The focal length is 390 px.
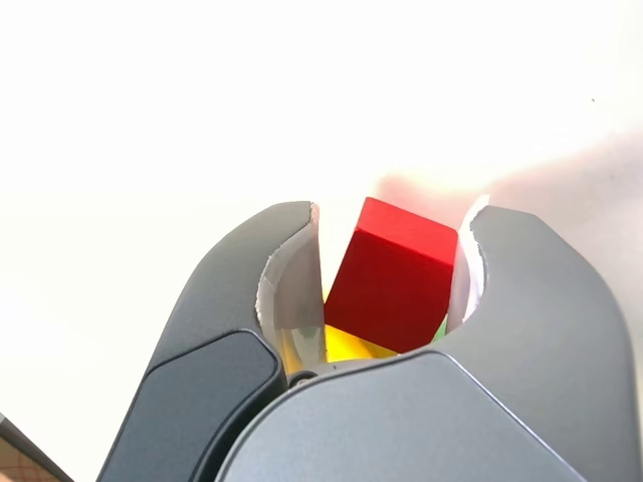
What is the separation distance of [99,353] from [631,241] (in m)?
0.376

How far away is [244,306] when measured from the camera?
0.261ft

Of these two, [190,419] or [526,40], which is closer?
[190,419]

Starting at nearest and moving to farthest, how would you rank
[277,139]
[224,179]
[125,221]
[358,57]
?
1. [358,57]
2. [277,139]
3. [224,179]
4. [125,221]

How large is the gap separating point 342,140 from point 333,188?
2.4 cm

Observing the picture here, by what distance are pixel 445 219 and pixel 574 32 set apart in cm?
8.2

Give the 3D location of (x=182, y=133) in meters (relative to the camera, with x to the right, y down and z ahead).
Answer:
(-0.073, -0.058, 0.209)

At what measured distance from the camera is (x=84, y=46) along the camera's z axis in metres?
0.207

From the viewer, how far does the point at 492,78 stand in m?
0.148

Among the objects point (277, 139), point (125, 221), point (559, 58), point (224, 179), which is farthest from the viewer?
point (125, 221)

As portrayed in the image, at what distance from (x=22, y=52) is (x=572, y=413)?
29.8 centimetres

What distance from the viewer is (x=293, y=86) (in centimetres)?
17.8

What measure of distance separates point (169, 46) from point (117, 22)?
0.104 ft

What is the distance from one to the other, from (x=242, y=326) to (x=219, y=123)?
0.492ft

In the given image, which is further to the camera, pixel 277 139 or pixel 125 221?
pixel 125 221

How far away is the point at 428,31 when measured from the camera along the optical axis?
14.9 centimetres

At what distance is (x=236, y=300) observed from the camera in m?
0.081

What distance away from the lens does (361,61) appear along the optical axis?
16.3cm

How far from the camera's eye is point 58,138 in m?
0.244

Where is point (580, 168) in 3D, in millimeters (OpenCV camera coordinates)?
(101, -28, 150)

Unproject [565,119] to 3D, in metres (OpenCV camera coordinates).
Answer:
(0.092, -0.045, 0.145)

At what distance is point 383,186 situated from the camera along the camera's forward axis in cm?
18.2

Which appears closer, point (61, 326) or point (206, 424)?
point (206, 424)
